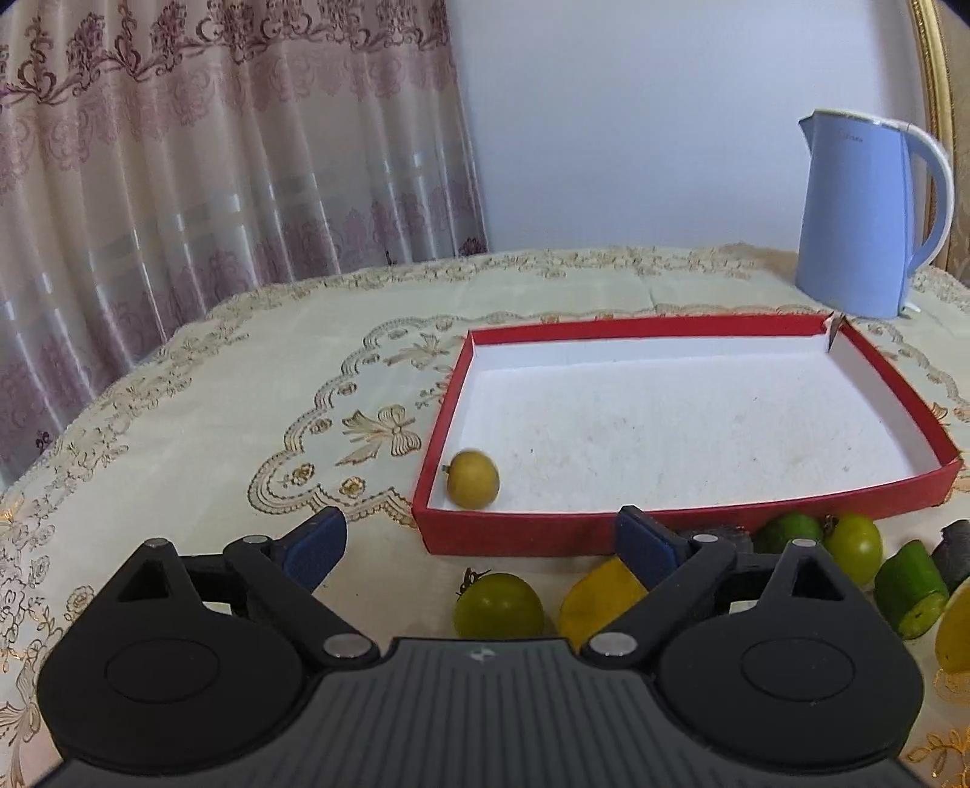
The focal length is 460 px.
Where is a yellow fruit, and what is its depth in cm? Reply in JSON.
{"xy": [473, 474], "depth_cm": 22.7}
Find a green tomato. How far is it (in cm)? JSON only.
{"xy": [500, 605], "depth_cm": 15.7}
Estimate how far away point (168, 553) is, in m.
0.077
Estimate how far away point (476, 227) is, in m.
1.359
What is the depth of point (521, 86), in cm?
105.0
